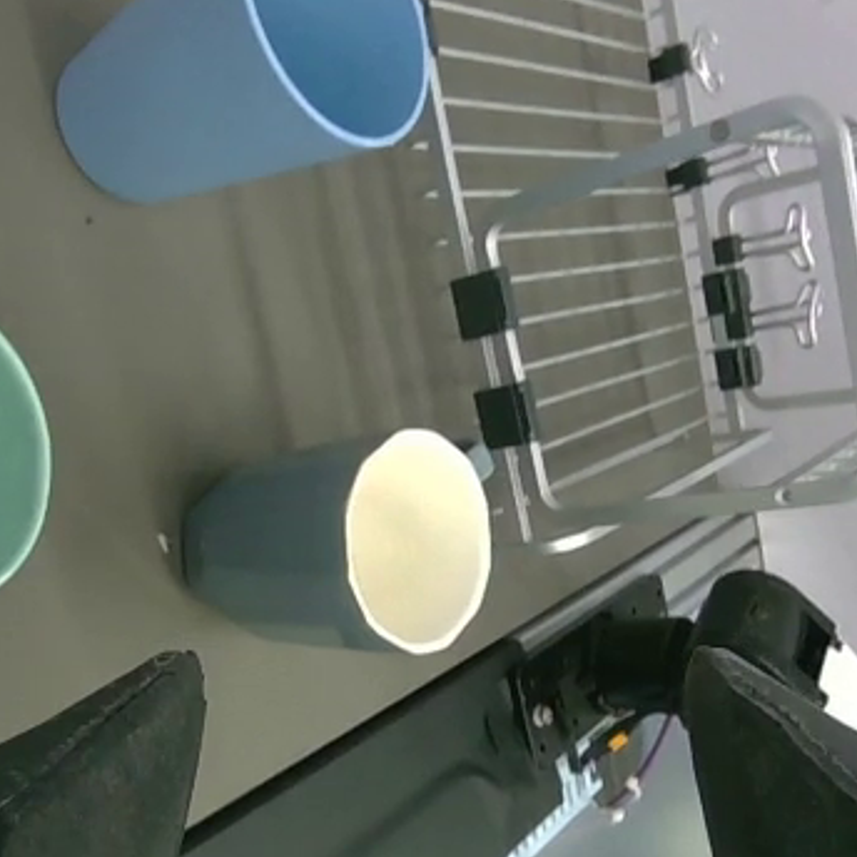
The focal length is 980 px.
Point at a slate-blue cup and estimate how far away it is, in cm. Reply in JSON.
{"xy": [260, 61], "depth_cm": 29.1}
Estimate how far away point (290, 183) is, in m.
0.466
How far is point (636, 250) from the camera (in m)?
0.736
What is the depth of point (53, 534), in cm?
36.8
